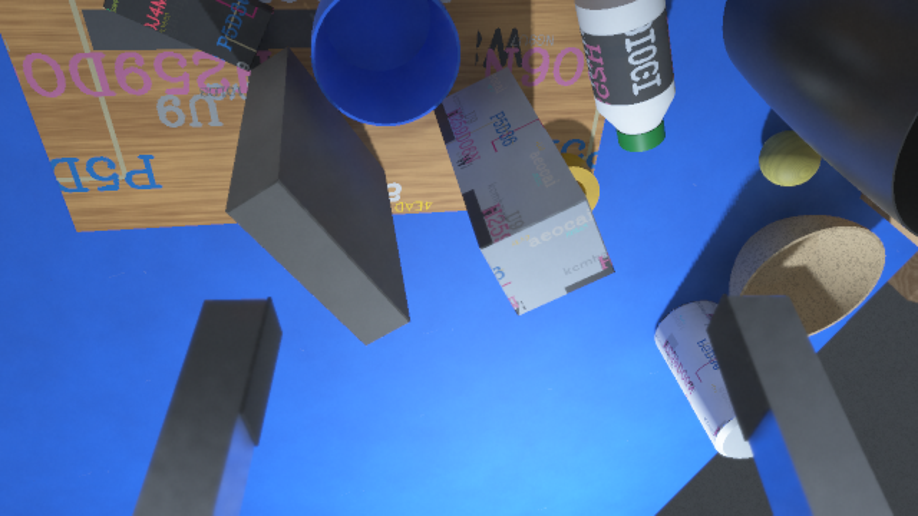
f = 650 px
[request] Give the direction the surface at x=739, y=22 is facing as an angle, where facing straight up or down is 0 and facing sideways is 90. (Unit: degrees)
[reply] 83
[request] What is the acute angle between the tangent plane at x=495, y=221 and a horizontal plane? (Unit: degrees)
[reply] 90
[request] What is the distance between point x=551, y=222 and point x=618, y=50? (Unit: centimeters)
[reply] 13.0
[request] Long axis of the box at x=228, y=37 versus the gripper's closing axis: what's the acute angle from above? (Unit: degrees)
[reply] 31
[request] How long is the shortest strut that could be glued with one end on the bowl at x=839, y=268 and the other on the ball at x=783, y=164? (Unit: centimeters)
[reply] 3.6
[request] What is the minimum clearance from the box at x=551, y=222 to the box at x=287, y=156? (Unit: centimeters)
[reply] 4.8
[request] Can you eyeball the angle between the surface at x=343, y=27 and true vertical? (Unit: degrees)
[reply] 90
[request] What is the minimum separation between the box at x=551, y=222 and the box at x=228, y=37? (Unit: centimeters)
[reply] 10.7
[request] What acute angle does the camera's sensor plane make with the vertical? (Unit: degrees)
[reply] 50
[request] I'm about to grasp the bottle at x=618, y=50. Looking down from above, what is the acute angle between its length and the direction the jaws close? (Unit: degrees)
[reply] 71
